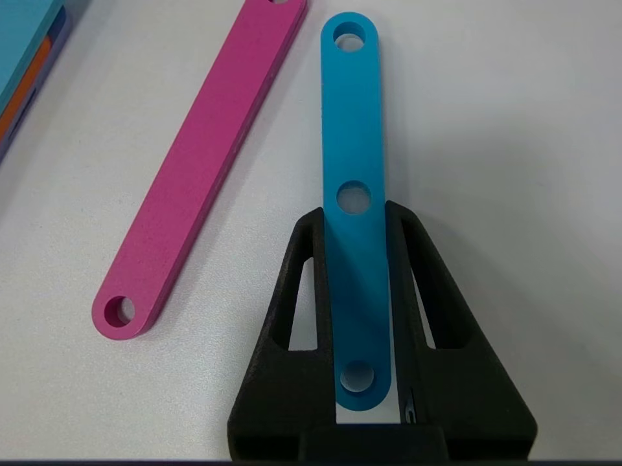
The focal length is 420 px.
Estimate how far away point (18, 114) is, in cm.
14.0
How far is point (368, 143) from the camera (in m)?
0.13
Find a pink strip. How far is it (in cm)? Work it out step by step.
Pixel: (153, 253)
Edge pixels: (169, 150), (224, 177)
Size in pixels = sqrt((224 - 169)^2 + (177 - 150)^2) = 61 px
Real size ≈ 1.9 cm
Depth = focal length * real size / size in pixels = 420 * 1.9 / 61 = 13.1 cm
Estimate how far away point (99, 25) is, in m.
0.15
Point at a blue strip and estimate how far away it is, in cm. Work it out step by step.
Pixel: (352, 86)
Edge pixels: (325, 212), (383, 210)
Size in pixels = sqrt((383 - 325)^2 + (212 - 210)^2) = 58 px
Real size ≈ 1.7 cm
Depth = focal length * real size / size in pixels = 420 * 1.7 / 58 = 12.3 cm
